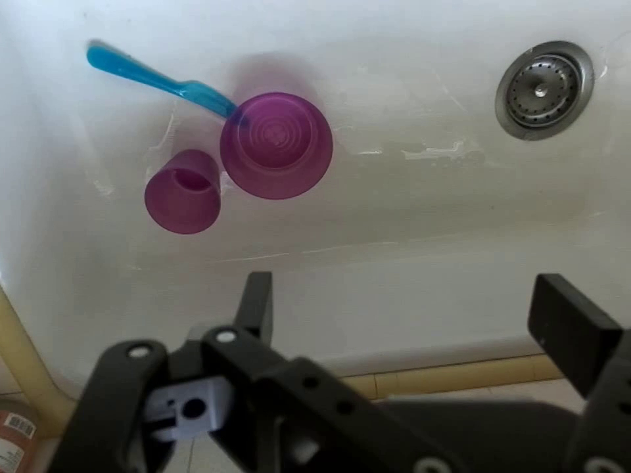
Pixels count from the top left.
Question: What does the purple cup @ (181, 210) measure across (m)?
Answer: 0.078m

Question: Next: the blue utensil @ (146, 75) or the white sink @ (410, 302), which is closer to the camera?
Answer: The blue utensil

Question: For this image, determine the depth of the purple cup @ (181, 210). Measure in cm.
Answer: 52.6cm

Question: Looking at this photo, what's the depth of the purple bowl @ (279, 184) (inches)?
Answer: 21.6in

